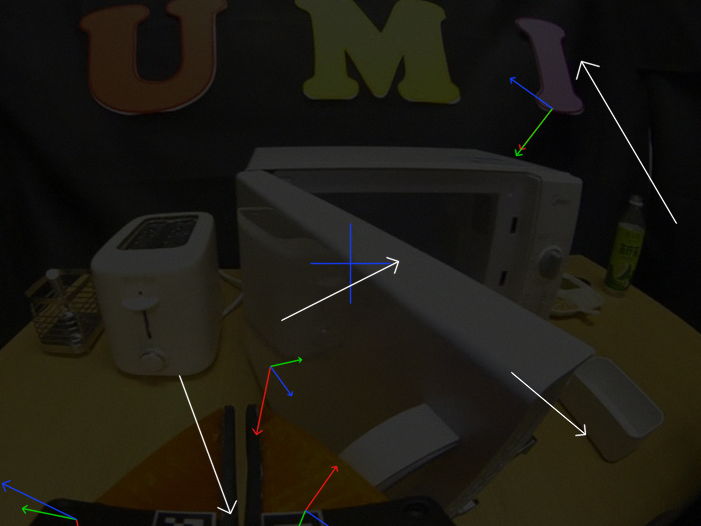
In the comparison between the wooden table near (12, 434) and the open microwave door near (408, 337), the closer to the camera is the open microwave door.
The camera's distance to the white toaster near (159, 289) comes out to 320mm.
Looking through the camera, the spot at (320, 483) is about 91mm away.
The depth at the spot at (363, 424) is 166mm.
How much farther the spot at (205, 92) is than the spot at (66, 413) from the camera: 336mm.
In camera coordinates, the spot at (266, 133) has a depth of 678mm.
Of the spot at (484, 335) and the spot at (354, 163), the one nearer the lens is the spot at (484, 335).
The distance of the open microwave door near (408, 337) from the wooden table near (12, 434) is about 384mm.
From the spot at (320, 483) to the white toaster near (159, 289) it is 289mm.
